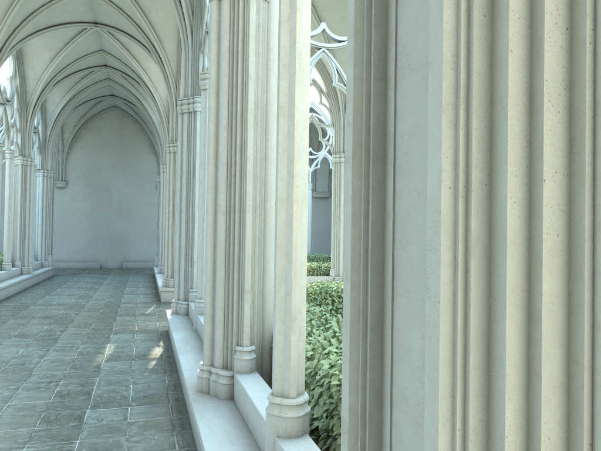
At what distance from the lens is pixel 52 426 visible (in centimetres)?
464

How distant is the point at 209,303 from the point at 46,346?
4603mm

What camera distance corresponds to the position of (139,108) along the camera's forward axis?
70.2 ft

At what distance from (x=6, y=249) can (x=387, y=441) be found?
16197 mm

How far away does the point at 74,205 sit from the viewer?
2450 cm

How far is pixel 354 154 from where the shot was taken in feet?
4.25

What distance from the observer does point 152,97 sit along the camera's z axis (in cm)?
1779

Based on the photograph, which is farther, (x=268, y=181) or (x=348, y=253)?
(x=268, y=181)

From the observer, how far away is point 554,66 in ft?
2.76

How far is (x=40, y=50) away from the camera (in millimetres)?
15721

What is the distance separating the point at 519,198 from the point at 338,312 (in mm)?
8008

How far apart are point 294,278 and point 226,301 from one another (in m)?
1.63

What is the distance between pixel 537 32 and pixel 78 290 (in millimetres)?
16116

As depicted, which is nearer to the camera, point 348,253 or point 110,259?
point 348,253

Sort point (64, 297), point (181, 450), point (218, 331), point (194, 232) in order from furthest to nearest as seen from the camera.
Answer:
point (64, 297) > point (194, 232) > point (218, 331) > point (181, 450)

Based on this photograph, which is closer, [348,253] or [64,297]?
[348,253]

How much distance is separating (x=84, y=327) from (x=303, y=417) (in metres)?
7.55

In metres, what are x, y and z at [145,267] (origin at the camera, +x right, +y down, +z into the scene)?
(-7.49, 2.03, 25.22)

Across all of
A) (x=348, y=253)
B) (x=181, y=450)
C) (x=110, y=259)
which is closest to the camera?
(x=348, y=253)

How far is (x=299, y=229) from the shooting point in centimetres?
306

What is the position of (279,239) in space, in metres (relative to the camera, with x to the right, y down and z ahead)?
(-0.12, 0.08, 3.06)

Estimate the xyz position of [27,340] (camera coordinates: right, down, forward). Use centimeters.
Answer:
(-431, 183, 824)

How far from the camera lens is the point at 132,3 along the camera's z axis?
12.1m
